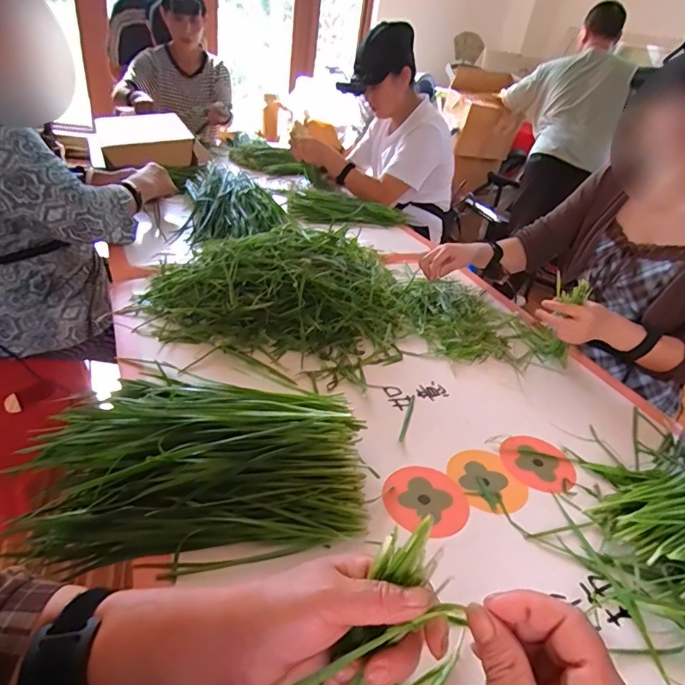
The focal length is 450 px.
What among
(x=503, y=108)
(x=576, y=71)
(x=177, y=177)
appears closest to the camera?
(x=177, y=177)

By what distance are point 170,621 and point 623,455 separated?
0.618 meters

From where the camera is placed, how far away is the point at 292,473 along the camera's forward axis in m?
0.465

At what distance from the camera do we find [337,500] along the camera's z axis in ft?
1.522

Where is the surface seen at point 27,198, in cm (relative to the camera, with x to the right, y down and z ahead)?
(-54.3, -24.8, 78.1)

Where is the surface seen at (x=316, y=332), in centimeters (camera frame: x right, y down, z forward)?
(-4.2, -1.6, 72.4)

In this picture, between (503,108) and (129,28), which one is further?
(503,108)

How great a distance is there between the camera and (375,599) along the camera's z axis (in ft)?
0.767

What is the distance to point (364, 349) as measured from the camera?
2.412 ft

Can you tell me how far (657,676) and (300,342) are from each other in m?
0.554

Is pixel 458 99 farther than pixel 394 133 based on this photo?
Yes

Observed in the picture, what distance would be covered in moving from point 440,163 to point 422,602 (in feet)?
4.531

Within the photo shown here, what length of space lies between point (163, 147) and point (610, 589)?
1.362 metres

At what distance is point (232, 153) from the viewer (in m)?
1.565

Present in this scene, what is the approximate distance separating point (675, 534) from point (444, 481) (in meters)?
0.240

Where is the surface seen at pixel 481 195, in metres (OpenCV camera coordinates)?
(0.835, -0.882, 2.707)

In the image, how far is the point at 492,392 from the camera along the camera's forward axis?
27.61 inches

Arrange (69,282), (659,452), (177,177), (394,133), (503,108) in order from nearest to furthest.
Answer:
(659,452), (69,282), (177,177), (394,133), (503,108)

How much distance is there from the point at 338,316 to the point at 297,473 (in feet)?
1.124

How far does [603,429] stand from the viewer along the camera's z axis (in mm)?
671

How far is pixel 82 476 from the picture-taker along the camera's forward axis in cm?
45.8

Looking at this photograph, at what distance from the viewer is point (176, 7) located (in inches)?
63.50
